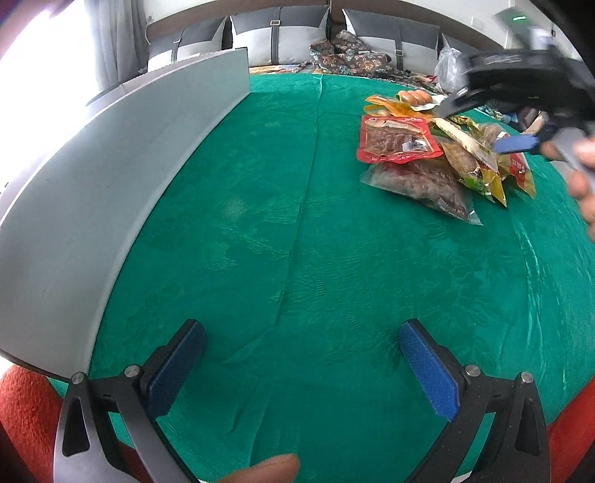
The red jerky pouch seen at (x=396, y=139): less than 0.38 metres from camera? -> yep
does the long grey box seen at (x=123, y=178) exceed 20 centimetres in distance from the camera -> nope
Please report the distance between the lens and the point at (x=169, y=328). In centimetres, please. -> About 10.8 centimetres from the camera.
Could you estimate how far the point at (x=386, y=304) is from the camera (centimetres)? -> 11.6 centimetres or so.
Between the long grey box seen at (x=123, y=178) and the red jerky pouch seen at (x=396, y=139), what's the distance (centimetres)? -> Estimated: 22.8 centimetres.
